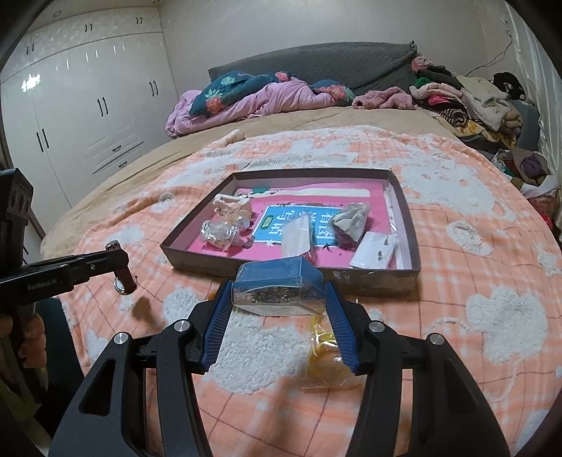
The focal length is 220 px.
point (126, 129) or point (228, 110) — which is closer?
point (228, 110)

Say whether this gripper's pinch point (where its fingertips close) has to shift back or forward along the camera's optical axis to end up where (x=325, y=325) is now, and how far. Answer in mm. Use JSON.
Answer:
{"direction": "forward", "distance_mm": 53}

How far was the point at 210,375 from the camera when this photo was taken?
0.524ft

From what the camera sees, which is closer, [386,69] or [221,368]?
[221,368]

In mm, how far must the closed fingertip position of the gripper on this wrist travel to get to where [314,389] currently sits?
97

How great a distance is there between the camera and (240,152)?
641mm

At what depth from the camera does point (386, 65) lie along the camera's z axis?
1289mm

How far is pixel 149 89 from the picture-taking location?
189.3cm

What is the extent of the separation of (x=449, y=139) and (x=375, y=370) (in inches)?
29.46

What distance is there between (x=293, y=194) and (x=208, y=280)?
0.673 ft

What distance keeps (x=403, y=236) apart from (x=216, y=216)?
29.0cm

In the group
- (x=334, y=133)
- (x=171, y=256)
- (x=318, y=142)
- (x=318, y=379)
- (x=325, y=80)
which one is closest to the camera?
(x=318, y=379)

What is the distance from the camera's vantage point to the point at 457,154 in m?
0.43

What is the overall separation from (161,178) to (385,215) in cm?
67.8

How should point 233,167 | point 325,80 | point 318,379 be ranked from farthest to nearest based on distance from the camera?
point 325,80, point 233,167, point 318,379

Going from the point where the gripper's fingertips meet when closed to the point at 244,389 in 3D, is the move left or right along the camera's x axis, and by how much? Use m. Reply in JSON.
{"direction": "left", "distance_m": 0.031}

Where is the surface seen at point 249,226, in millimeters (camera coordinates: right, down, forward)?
(-43, -7, 317)

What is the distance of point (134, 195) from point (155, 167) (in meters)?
0.30

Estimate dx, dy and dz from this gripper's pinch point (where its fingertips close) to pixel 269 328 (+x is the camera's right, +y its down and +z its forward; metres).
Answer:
(-0.010, 0.058, 0.065)

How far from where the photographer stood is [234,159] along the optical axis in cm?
60.8

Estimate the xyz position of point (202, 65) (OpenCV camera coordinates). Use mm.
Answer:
(-955, -2052, 1963)

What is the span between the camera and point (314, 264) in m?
0.24

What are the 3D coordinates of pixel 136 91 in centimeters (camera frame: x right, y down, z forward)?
(-169.9, -165.2, 173.1)

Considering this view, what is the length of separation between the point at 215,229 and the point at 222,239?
23mm

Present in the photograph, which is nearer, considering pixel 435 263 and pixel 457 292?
pixel 457 292

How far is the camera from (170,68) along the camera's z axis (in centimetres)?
204.4

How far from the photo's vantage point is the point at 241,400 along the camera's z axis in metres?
0.14
